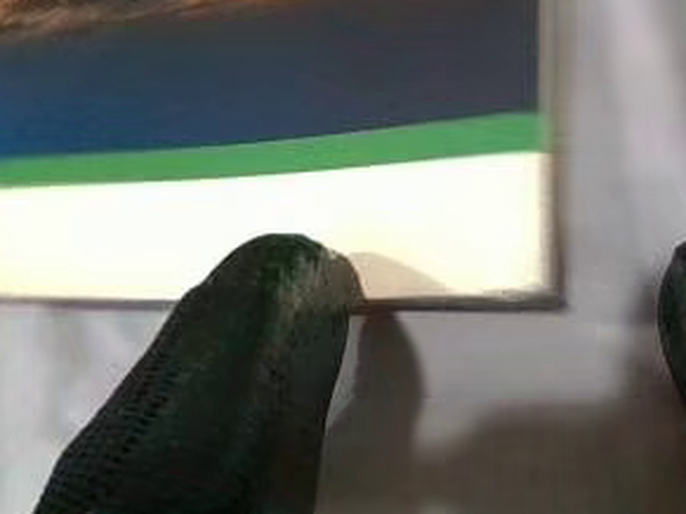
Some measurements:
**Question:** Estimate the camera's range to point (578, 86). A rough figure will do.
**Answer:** 11 centimetres from the camera.

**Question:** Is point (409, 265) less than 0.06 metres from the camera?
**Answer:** Nope.

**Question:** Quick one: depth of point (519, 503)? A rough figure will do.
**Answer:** The depth is 10 centimetres.

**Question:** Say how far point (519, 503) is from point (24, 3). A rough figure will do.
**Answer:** Around 10 centimetres.

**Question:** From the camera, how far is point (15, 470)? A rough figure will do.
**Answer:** 13 centimetres.

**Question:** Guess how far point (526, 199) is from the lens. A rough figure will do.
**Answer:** I'd say 11 centimetres.

